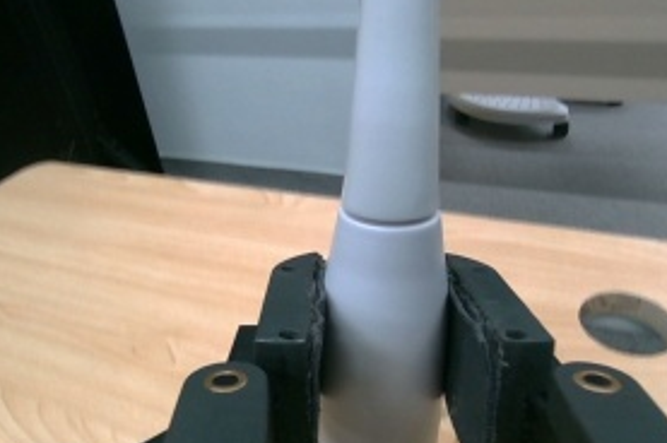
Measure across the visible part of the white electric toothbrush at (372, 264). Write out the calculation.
Actual size ≈ 2.0 cm
Edge pixels: (329, 263), (444, 267)
Apparent size = √((444 - 329)² + (267 - 263)²) = 115 px
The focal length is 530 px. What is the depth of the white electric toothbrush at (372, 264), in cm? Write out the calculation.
Distance from the camera = focal length × actual size / apparent size = 530 × 2.0 / 115 = 9.2 cm
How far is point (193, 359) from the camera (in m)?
0.298
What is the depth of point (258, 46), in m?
1.335
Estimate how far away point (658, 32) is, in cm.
103.5
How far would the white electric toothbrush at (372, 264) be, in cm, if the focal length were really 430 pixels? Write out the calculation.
Distance from the camera = focal length × actual size / apparent size = 430 × 2.0 / 115 = 7.5 cm
